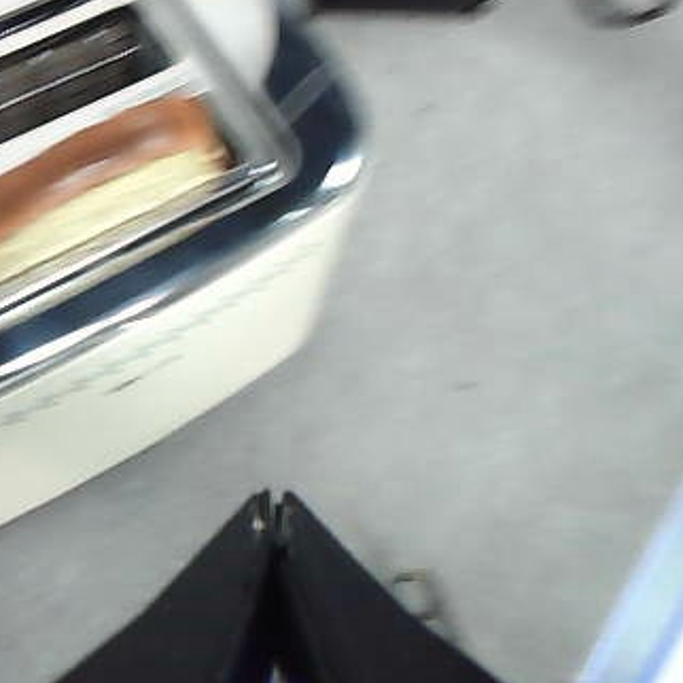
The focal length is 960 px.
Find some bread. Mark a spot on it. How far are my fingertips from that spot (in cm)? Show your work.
Where the fingertips would meet: at (280, 561), depth ≈ 12.3 cm
Bread: at (160, 149), depth ≈ 33.5 cm
Forward = object depth - fingertip depth = 33.5 - 12.3 = 21.2 cm
Right of the fingertips ≈ -4.0 cm
Down from the fingertips ≈ -9.3 cm
Total distance = √(forward² + right² + down²) = √(21.2² + (-4.0)² + (-9.3)²) = 23.5 cm
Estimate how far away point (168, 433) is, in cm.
51.3
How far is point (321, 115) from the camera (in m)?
0.389
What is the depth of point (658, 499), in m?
0.523
